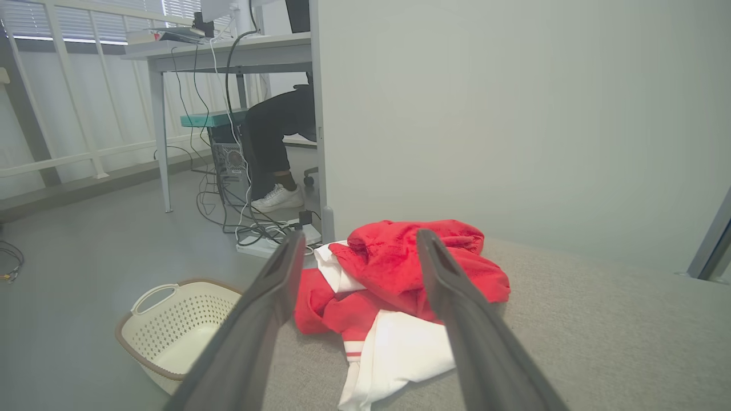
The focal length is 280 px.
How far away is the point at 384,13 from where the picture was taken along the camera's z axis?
26.83 inches

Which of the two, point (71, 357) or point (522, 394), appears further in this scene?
point (71, 357)

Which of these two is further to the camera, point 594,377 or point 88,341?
point 88,341

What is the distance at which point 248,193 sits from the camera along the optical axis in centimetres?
151.6

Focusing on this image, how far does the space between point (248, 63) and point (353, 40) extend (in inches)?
16.21

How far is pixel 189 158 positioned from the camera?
2.28 meters

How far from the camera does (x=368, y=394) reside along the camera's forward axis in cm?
22.6

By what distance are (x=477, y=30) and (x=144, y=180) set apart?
2362mm

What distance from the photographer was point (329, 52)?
769 mm

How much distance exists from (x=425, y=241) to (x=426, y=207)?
752 mm

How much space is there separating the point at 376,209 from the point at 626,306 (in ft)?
2.17

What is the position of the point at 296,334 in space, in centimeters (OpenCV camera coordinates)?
(-7.6, 12.5, 29.9)

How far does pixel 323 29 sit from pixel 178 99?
6.666ft

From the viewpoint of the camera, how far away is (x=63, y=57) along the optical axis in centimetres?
154.4

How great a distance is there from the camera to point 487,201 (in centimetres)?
75.6

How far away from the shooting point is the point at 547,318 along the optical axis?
1.016 feet

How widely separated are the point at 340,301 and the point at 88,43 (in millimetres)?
2519

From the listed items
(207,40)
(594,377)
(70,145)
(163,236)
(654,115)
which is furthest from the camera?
(70,145)

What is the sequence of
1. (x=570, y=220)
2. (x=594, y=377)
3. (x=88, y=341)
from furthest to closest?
(x=88, y=341) → (x=570, y=220) → (x=594, y=377)

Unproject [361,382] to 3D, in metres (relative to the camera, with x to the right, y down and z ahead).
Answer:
(-0.005, 0.137, 0.232)

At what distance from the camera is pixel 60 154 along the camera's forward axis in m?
1.66

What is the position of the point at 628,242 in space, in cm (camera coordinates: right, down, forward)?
(62.5, 5.8, 65.1)

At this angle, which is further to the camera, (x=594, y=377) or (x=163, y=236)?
(x=163, y=236)
